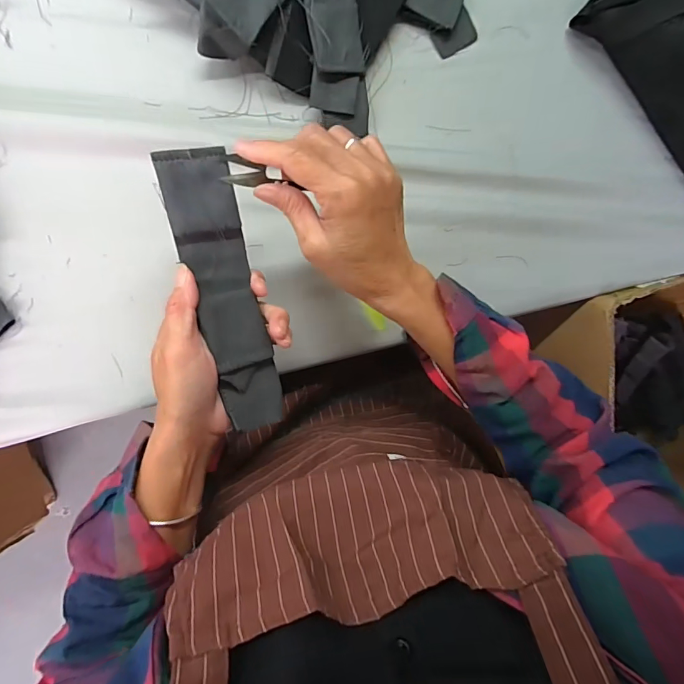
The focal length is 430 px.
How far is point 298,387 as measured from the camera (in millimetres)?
439

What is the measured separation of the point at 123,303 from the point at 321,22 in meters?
0.295

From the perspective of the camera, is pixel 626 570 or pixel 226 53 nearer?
pixel 626 570

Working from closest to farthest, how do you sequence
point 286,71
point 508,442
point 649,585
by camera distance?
point 649,585
point 508,442
point 286,71

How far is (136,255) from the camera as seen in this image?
0.379 m

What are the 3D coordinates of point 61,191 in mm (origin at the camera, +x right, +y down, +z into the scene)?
(-244, -131, 370)

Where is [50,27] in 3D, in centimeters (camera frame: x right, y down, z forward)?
(-25.1, -27.2, 36.8)

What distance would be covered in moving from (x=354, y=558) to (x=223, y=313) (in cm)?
18.1

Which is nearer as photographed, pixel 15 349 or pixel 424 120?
pixel 15 349

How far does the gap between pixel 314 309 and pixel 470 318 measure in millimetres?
155

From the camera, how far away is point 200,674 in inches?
7.63

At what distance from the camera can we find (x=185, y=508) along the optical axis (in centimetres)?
31.1

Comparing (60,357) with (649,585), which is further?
(60,357)

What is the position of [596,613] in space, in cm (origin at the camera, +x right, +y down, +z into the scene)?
(12.6, 13.4, 21.0)

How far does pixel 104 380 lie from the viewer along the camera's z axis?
1.255 ft

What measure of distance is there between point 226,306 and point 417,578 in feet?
0.680

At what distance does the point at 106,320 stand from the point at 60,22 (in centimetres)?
26.0

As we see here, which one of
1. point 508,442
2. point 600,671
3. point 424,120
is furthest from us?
point 424,120

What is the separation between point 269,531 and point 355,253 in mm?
184

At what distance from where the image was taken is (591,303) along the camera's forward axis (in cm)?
44.6

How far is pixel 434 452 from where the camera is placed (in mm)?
410

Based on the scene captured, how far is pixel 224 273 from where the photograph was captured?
302mm

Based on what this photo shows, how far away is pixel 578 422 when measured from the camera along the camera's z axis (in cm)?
32.1
